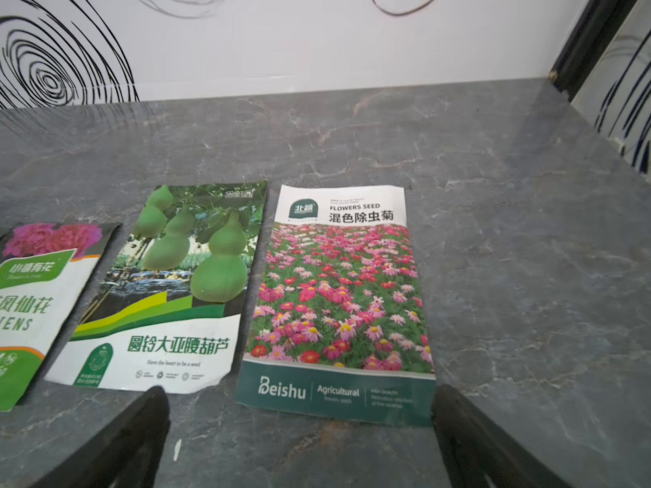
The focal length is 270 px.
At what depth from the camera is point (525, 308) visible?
186mm

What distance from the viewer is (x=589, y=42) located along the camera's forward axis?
349mm

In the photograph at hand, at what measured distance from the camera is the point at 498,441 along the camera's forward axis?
0.237ft

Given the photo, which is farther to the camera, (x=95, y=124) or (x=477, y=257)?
(x=95, y=124)

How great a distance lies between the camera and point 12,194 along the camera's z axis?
0.891 ft

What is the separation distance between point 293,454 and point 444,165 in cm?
25.2

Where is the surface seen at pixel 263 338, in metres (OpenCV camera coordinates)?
(-0.042, 0.057, 0.176)

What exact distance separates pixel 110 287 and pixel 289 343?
151 mm

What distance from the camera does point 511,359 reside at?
168 millimetres

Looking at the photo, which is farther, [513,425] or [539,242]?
[539,242]

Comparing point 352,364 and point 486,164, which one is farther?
point 486,164

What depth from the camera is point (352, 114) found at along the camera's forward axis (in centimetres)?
33.5

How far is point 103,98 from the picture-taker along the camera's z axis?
0.42 meters

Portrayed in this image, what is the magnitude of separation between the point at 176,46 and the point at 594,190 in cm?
50.8

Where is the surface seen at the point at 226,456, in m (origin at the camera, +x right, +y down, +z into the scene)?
(-0.053, 0.105, 0.140)

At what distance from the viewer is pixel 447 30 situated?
1.183 ft

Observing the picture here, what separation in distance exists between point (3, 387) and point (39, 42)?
48.4 cm

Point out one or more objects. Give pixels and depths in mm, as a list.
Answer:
- flower-field packet [341, 296]: 193 mm
